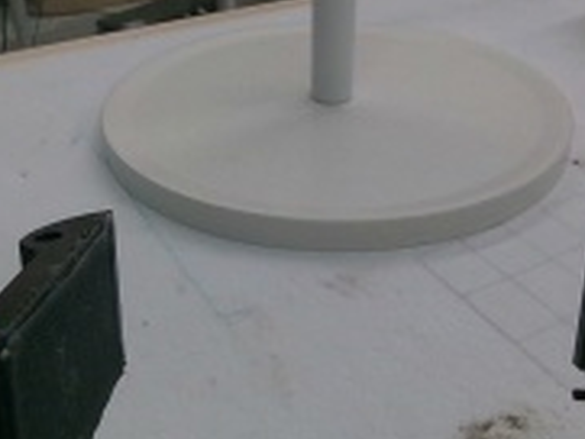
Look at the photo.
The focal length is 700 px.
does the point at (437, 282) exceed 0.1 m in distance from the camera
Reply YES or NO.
YES
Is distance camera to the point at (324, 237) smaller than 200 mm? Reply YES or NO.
NO
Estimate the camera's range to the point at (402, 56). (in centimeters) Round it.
The depth is 37 cm.
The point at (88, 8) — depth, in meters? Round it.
I'd estimate 2.42 m.
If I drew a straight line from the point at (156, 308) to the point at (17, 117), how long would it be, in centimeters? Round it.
I'd say 17 cm.
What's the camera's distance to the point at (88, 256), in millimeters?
Maybe 89 mm.
